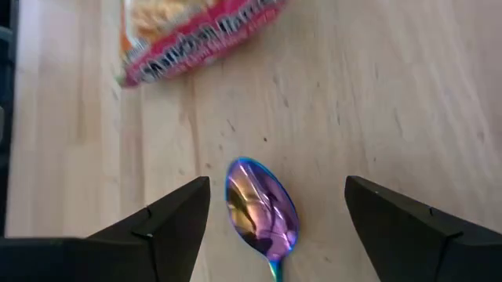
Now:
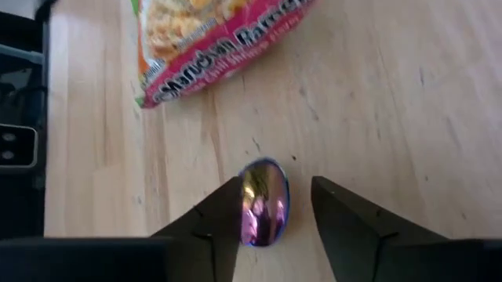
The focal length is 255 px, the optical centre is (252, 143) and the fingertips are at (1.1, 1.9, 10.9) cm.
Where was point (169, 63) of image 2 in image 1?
[152, 45]
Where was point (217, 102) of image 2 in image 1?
[196, 86]
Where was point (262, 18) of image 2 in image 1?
[242, 9]
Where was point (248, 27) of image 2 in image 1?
[229, 16]
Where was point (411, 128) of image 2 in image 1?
[365, 115]
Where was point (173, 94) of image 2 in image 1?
[154, 75]
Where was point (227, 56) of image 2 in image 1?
[209, 42]
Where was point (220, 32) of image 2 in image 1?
[203, 18]
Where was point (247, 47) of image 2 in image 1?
[227, 35]
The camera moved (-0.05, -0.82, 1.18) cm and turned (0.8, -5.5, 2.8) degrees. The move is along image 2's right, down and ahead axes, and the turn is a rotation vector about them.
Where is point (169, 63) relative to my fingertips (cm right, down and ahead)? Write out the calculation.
Same point in image 1: (152, 45)
Lens distortion: small
Corrected for the turn = (152, 45) rotated by (-0.8, 5.5, -2.8) degrees = (175, 56)
Shift in y = 56 - 63 = -7 px, too small to triangulate
Estimated depth: about 13.1 cm
Right of the camera = (x - centre x) * depth / focal length = (169 - 252) * 13.1 / 255 = -4.3 cm
Down from the camera = (y - centre y) * depth / focal length = (63 - 143) * 13.1 / 255 = -4.1 cm
From the fingertips = (right, down, depth) - fingertips = (-4.3, -4.1, 13.1) - (1.1, 1.9, 10.9) = (-5.4, -6.0, 2.2) cm
Between the fingers? no
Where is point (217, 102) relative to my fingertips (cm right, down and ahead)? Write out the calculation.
Same point in image 1: (196, 86)
Lens distortion: small
Corrected for the turn = (196, 86) rotated by (-0.8, 5.5, -2.8) degrees = (219, 93)
Shift in y = 93 - 102 = -9 px, too small to triangulate
Estimated depth: about 15.5 cm
Right of the camera = (x - centre x) * depth / focal length = (217 - 252) * 15.5 / 255 = -2.1 cm
Down from the camera = (y - centre y) * depth / focal length = (102 - 143) * 15.5 / 255 = -2.5 cm
From the fingertips = (right, down, depth) - fingertips = (-2.1, -2.5, 15.5) - (1.1, 1.9, 10.9) = (-3.2, -4.4, 4.6) cm
Between the fingers? no
